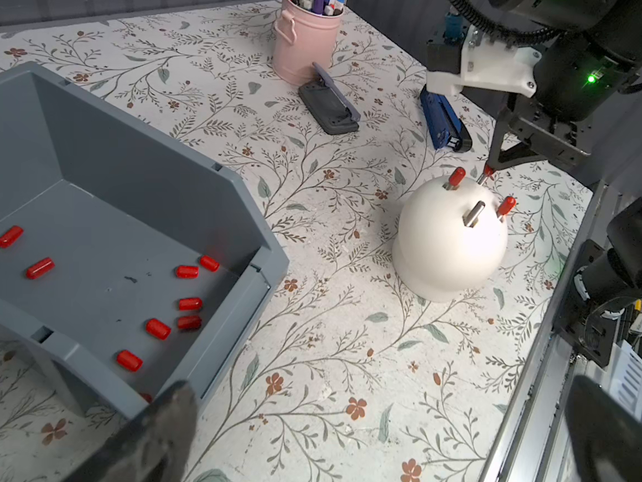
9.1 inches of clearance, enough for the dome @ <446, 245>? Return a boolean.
true
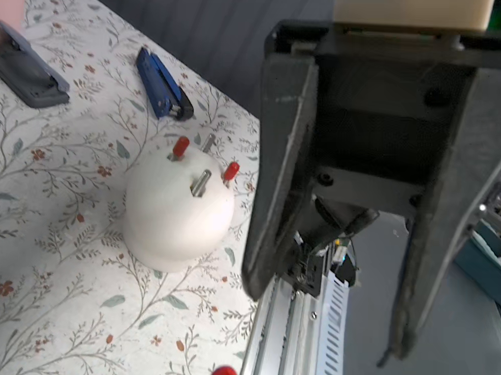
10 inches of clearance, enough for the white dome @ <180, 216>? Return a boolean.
true
